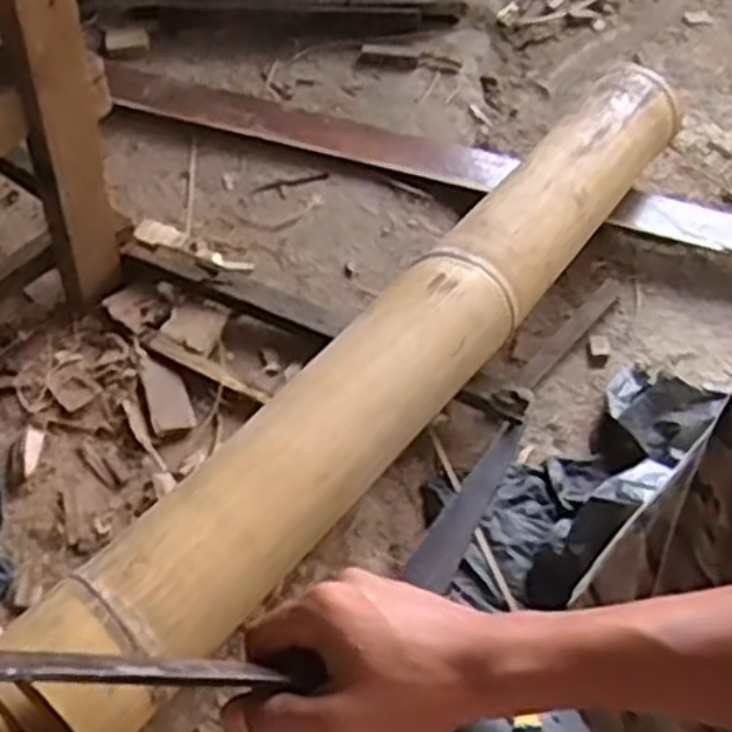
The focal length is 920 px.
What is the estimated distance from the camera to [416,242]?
3.592 ft

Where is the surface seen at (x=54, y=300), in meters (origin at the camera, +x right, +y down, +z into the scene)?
(-0.339, -0.071, 1.001)

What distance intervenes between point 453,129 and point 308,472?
657 mm

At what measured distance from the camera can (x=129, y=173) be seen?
116.2cm

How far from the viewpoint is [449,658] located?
39.5 cm

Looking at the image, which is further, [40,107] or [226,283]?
[226,283]

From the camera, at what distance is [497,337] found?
0.887 m

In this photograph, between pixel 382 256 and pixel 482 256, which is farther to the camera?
pixel 382 256

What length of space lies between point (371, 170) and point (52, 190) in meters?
0.413

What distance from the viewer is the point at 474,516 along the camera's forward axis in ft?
2.948

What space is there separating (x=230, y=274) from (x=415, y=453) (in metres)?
0.281

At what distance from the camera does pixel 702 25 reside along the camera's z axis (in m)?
1.434

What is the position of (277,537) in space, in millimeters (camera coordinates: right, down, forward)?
(-67, 130, 702)

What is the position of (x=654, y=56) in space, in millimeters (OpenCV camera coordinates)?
(429, -460, 1372)

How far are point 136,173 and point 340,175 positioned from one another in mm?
261

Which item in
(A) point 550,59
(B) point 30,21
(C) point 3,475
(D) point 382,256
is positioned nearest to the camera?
(B) point 30,21

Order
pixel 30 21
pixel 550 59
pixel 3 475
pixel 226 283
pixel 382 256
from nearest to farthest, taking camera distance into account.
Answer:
pixel 30 21
pixel 3 475
pixel 226 283
pixel 382 256
pixel 550 59

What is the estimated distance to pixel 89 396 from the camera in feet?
3.037

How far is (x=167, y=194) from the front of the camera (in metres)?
1.107

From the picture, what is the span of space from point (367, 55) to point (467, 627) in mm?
1006

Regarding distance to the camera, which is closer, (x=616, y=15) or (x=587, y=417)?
(x=587, y=417)

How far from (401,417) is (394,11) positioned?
2.399ft

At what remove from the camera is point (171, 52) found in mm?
1274
